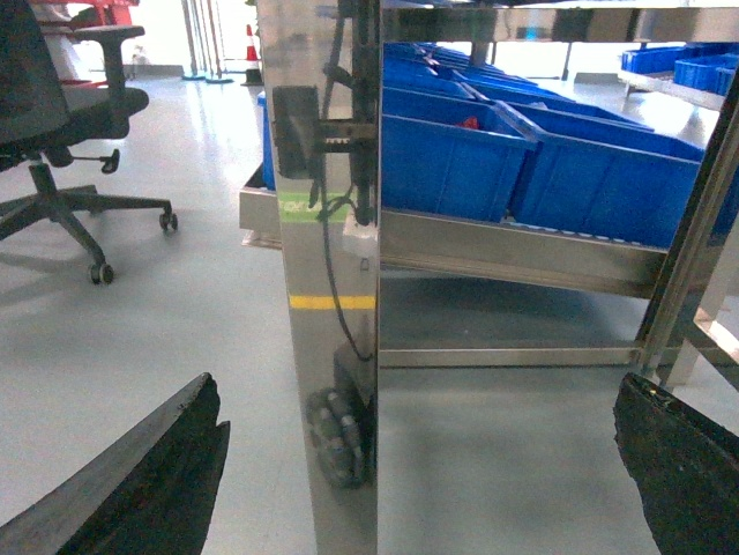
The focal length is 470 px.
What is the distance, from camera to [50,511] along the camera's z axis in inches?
2.45

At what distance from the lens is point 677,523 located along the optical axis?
8.2 centimetres

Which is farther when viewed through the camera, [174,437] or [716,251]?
[716,251]

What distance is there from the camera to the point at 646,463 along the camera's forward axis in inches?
3.49

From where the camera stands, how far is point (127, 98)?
1.36 meters

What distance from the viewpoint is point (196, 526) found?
0.280ft

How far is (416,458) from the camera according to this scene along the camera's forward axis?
78.6 cm

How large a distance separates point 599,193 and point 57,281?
4.489ft

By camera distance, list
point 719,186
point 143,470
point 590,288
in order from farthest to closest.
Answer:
point 590,288, point 719,186, point 143,470

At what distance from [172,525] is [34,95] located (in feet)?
4.42

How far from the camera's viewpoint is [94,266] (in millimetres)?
1241

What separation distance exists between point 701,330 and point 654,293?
12.5 centimetres

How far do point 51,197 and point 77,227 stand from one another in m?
0.16

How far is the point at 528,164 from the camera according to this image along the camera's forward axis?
0.85 meters

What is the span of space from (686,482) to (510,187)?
822 mm

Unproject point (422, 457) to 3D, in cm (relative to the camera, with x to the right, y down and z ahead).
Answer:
(7.4, 28.8, 78.9)

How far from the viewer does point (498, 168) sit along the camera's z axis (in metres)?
0.83

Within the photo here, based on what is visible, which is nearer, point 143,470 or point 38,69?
point 143,470

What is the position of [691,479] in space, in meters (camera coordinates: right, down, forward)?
(0.053, 0.032, 0.078)

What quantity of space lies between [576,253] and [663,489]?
0.85m

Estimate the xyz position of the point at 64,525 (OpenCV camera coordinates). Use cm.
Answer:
(-4.1, 3.1, 6.0)

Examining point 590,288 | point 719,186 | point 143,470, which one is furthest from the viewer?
point 590,288

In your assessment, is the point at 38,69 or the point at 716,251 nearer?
the point at 716,251
